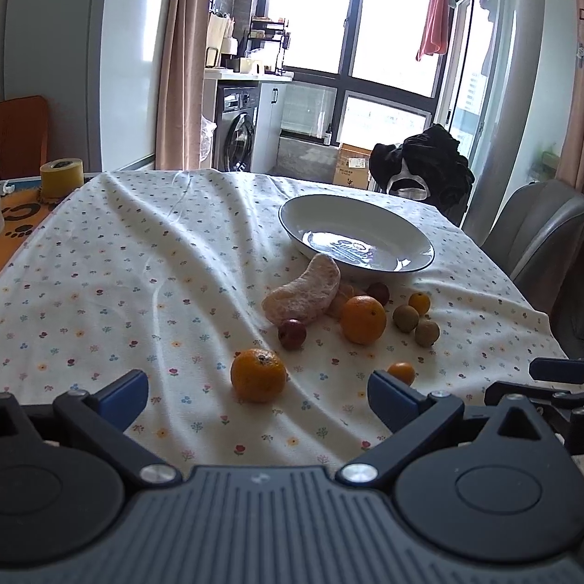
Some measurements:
**Work out how far the tabletop seen at x=101, y=279 is from the mandarin seen at x=259, y=375. [inches] No need to be exact.**
Approximately 8 in.

**From this vantage point, how far off is the tabletop seen at x=101, y=279 (inches)? No need to be exact.**
Approximately 13 in.

**Is the mandarin seen at x=259, y=375 small enough across to fit a 3 in opening? (Y/N)**
Y.

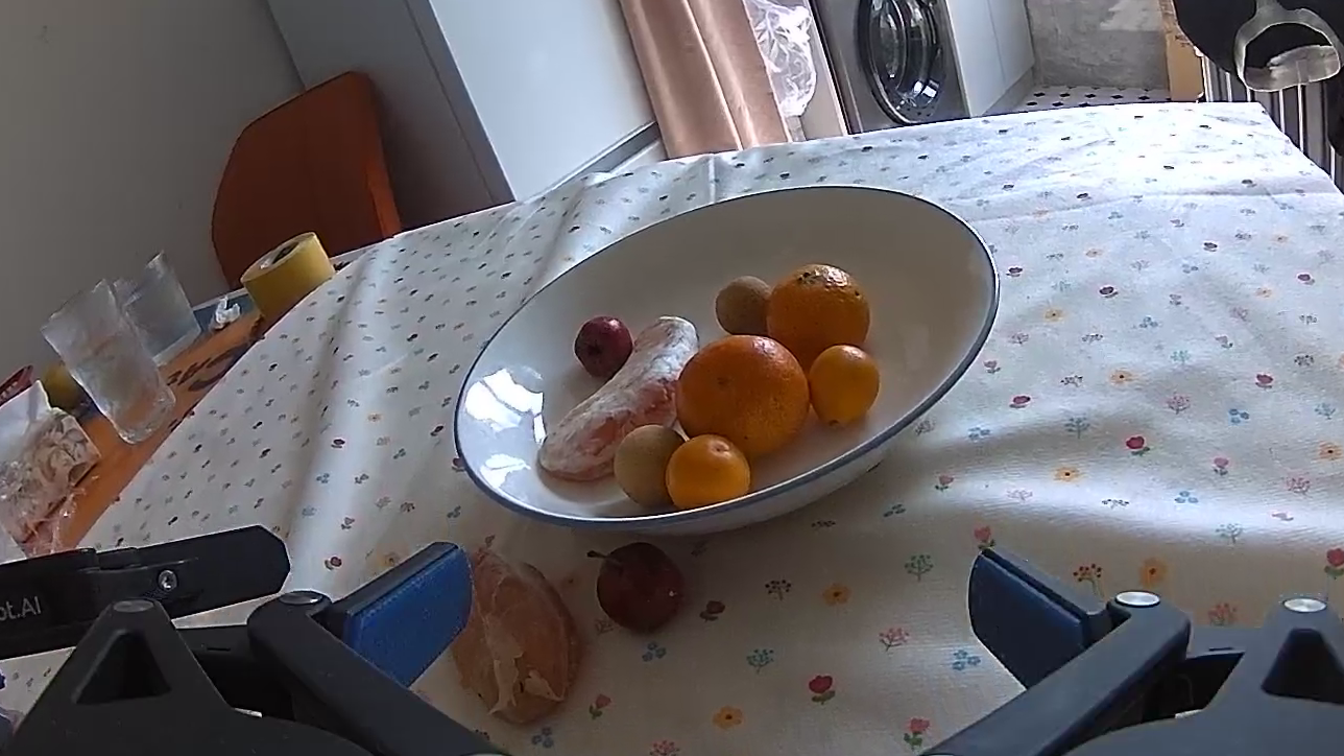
**Work out how far the yellow tape roll seen at x=288, y=269 is from the small red fruit seen at x=639, y=584. [inches] No need to be exact.**
Approximately 21 in.

**From this vantage point, how far off is the bowl seen at x=953, y=260 (inches)? No need to be exact.**
Approximately 11 in.

**Is the small red fruit seen at x=639, y=584 small enough across to fit a 2 in opening? (Y/N)**
Y.

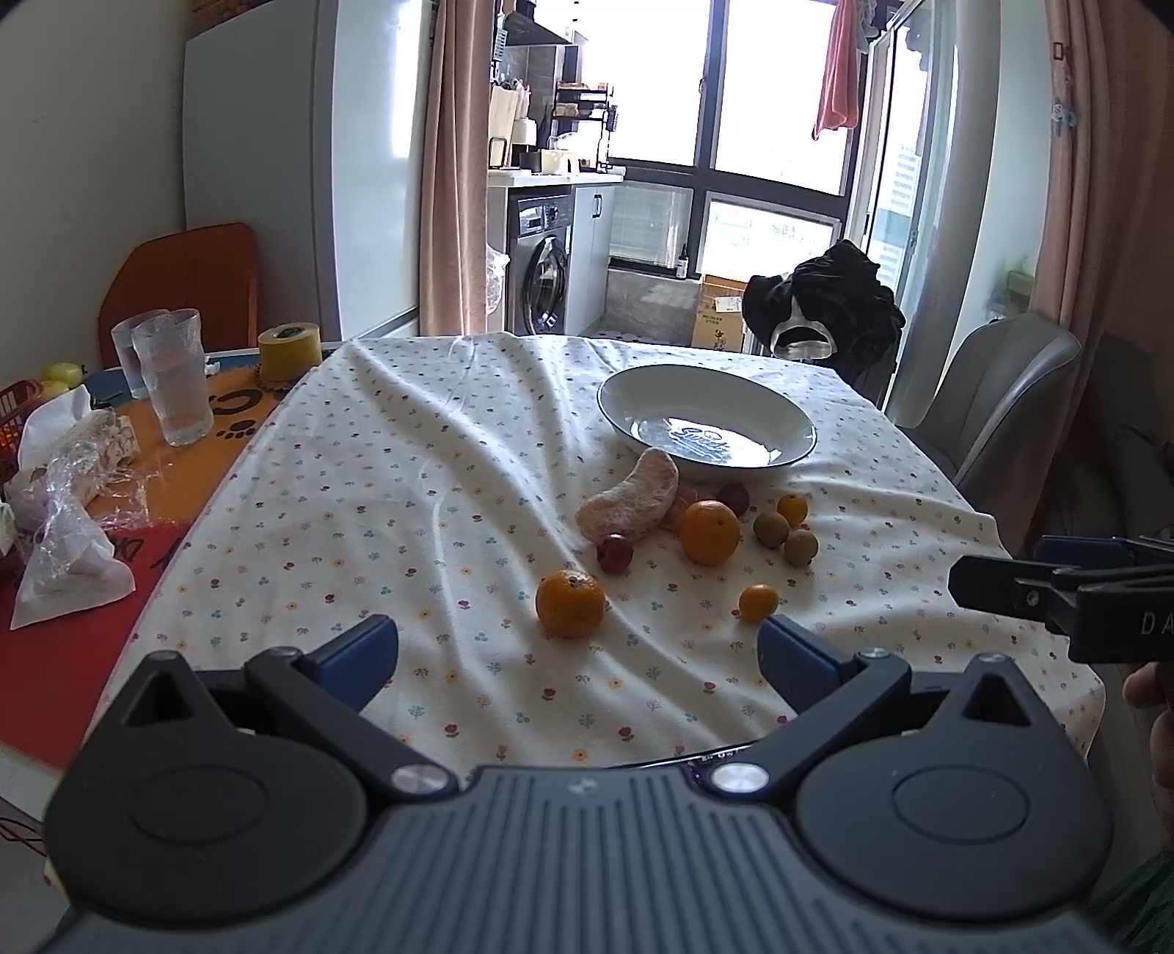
**Work out how far the empty white bowl seen at x=709, y=425 is from the small kumquat seen at x=758, y=602. [inches] No need to be exact.**
Approximately 10 in.

**From this vantage point, how far off is the mandarin seen at x=571, y=602 (inches)? No need to be exact.**
Approximately 12 in.

